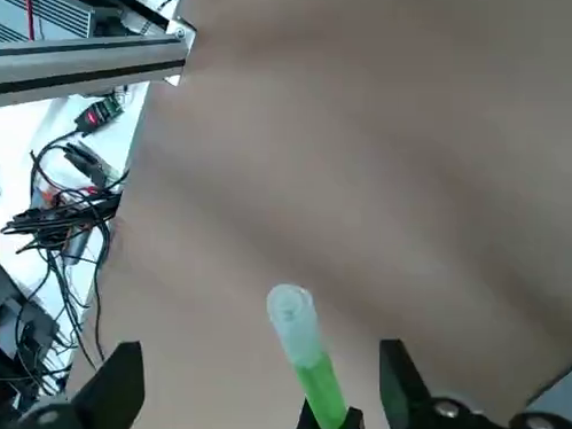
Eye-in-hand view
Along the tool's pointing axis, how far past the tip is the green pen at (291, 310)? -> To be level with the green pen at (291, 310), the gripper must still advance 1.8 in.
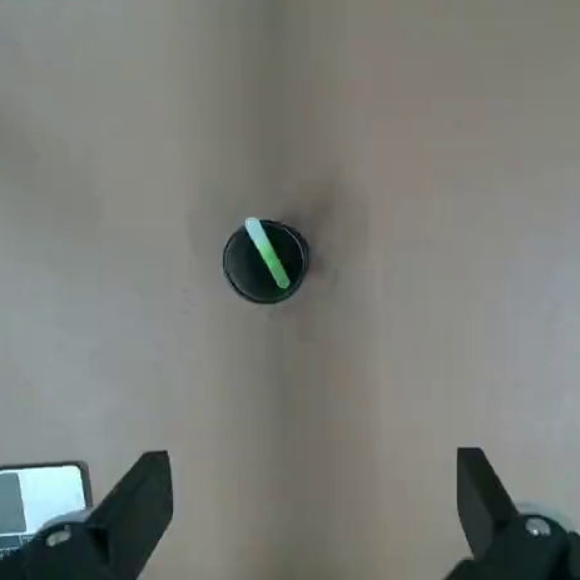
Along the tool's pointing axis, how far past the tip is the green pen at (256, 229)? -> To be level with the green pen at (256, 229), the gripper must still advance 13.5 in.
